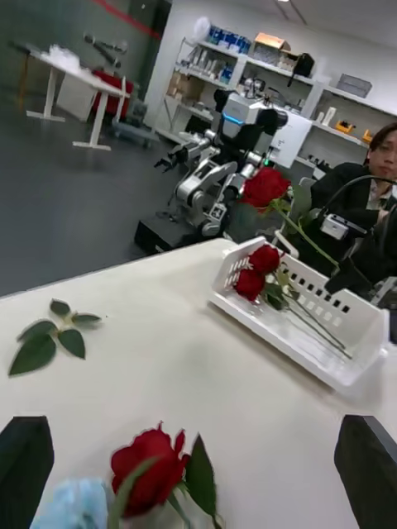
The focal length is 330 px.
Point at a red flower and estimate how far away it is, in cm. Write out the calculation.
Pixel: (265, 259)
Endpoints: (254, 268), (277, 251)
Apparent span = √((277 − 254)² + (268 − 251)²) = 29 px
Actual span ≈ 6.8 cm
Distance from the camera = focal length × actual span / apparent span = 330 × 6.8 / 29 = 77.4 cm
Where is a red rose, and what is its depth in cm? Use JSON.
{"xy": [159, 482], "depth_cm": 31.2}
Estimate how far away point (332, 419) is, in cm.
55.9
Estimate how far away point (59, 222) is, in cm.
241.9
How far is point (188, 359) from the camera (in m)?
0.553
